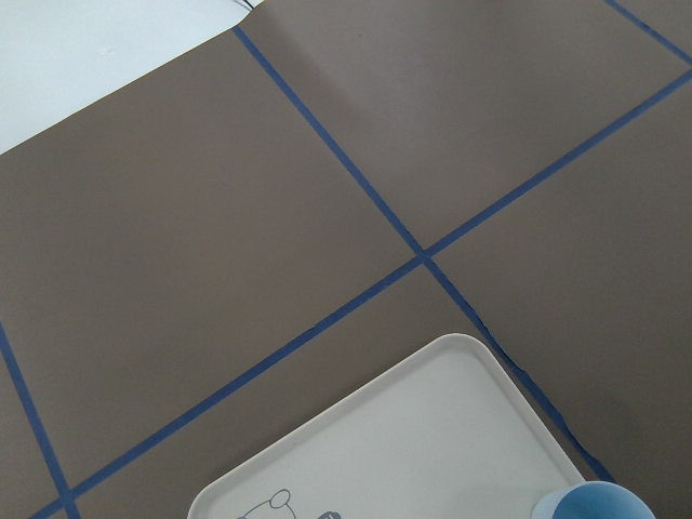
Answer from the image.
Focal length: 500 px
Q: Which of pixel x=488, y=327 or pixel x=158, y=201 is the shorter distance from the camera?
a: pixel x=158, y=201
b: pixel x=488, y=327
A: b
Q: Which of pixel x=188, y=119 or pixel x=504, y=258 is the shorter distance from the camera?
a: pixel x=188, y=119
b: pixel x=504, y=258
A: b
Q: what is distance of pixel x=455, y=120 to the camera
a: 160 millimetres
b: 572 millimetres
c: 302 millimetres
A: b
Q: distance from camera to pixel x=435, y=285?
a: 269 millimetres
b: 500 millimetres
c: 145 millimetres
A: b
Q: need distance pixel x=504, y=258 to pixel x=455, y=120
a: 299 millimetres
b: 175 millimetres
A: b
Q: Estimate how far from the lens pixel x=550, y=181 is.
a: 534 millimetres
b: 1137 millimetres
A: a
